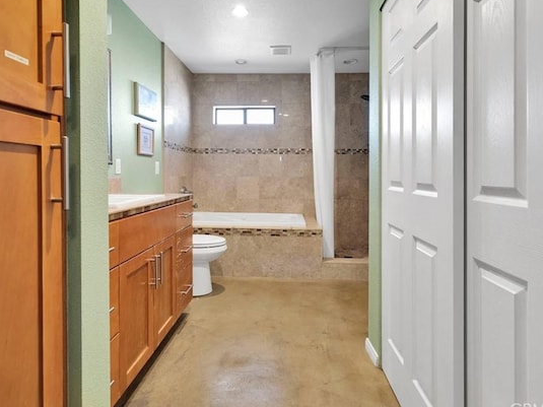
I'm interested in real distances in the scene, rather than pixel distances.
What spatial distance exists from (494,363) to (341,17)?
2872 millimetres

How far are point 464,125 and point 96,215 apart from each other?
1.11 meters

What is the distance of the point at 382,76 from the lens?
2001mm

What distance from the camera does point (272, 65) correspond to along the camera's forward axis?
4.42 meters

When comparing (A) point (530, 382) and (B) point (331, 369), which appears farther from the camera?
(B) point (331, 369)

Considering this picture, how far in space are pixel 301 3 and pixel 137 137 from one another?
1.65 m

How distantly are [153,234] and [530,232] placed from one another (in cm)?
157

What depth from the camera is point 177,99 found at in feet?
13.7

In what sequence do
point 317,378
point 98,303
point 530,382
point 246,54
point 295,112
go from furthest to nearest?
point 295,112 > point 246,54 > point 317,378 > point 98,303 > point 530,382

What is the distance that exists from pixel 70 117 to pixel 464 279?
121 centimetres

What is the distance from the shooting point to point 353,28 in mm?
3401

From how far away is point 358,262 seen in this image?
3.79m

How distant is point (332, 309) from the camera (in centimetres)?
296

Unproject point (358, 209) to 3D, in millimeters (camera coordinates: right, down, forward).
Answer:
(1093, 76, 4887)

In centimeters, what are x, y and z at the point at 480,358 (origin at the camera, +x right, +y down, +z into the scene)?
(58, 43, 110)

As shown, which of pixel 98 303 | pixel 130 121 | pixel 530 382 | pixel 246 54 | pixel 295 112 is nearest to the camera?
pixel 530 382

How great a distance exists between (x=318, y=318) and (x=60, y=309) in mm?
2049

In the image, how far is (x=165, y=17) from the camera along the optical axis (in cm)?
309

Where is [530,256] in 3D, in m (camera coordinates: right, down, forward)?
(0.56, 0.11, 0.86)

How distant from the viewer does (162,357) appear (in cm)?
212

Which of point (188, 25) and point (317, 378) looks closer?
point (317, 378)

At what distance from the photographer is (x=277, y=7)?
9.60ft

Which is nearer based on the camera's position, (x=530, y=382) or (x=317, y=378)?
(x=530, y=382)
